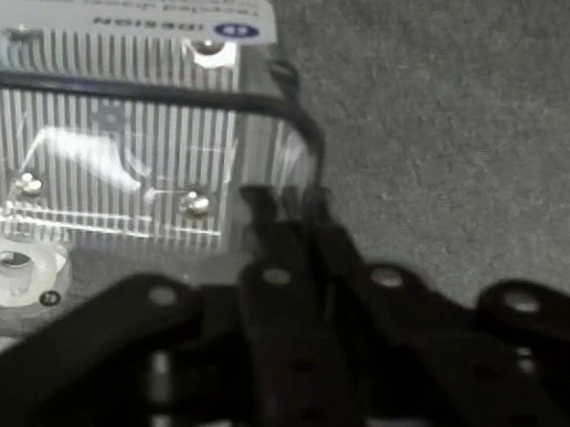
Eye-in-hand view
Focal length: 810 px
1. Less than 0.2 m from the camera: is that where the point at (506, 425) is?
Yes
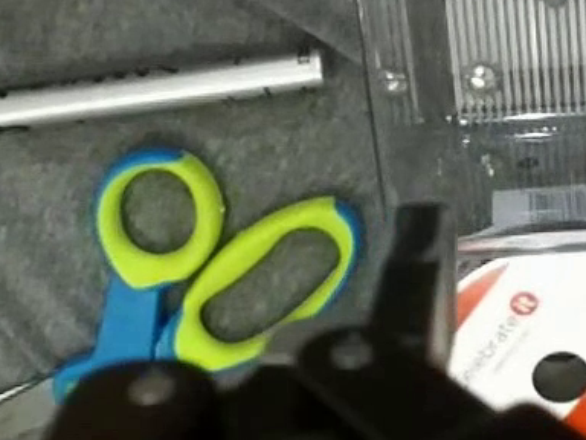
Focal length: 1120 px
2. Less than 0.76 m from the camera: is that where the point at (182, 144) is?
Yes
